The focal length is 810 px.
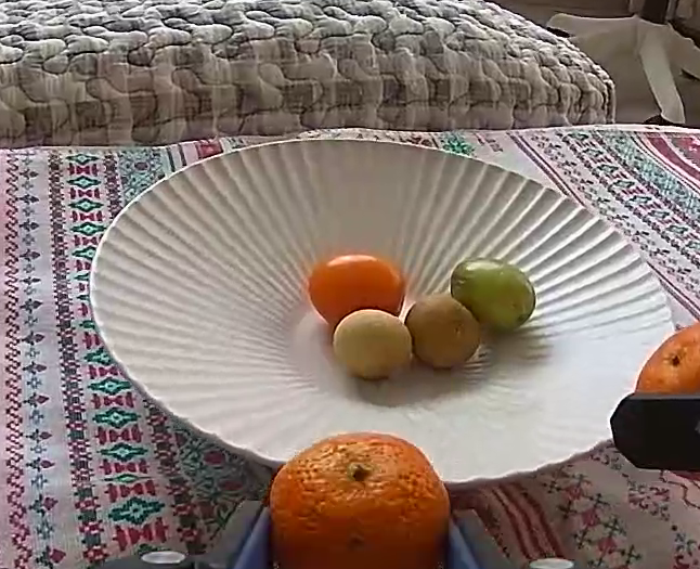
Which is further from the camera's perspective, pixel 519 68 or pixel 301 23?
pixel 519 68

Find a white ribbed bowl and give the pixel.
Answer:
(209, 259)

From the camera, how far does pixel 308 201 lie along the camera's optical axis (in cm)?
35.1

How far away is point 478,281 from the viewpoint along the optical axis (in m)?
0.299

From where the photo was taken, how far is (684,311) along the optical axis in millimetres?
353

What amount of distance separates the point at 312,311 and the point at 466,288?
62mm

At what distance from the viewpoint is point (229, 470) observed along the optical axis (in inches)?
9.97

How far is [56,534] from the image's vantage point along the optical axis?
0.219 metres

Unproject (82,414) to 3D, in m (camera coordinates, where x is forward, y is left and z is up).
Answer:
(0.268, 0.093, -0.044)

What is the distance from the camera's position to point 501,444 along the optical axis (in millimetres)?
235

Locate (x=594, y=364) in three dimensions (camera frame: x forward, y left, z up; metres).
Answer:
(0.275, -0.086, -0.028)

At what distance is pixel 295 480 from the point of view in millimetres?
145

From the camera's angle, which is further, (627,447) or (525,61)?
(525,61)

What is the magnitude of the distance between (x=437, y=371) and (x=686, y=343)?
0.417 feet

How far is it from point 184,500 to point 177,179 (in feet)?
0.477

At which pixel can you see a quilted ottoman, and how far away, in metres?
(166,31), 0.447 metres

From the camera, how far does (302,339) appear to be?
0.998 feet

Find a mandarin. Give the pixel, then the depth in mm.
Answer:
[358, 519], 137 mm

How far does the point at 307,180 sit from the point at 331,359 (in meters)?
0.095

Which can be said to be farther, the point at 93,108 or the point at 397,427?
the point at 93,108
